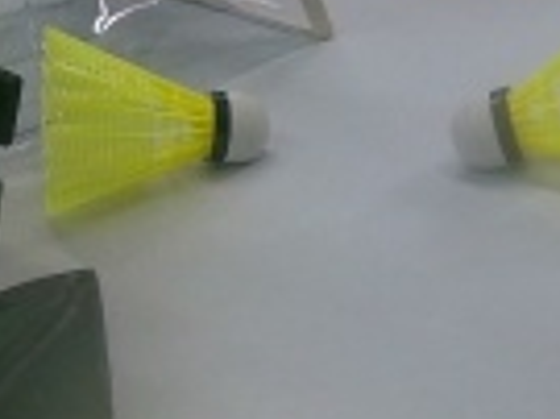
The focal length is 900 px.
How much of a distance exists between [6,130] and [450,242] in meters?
0.14

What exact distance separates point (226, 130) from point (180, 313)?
0.09m

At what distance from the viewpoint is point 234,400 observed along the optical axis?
0.23 meters

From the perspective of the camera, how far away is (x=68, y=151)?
0.31 meters

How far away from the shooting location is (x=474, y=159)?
308 mm

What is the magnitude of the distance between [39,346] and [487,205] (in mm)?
235

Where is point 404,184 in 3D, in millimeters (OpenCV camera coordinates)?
(44, -9, 313)

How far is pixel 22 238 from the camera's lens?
0.32 meters

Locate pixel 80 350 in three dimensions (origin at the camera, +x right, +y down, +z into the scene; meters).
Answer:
(-0.017, 0.012, 0.083)

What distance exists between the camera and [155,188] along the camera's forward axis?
33.9 cm

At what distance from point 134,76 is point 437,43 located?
17.0cm

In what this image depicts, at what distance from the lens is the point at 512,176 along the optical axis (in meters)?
0.31

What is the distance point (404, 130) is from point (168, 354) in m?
0.15

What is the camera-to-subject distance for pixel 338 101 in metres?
0.39

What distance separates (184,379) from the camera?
23.9 centimetres

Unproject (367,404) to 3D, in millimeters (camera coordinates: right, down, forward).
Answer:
(22, 48, 219)

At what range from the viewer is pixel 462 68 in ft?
1.31
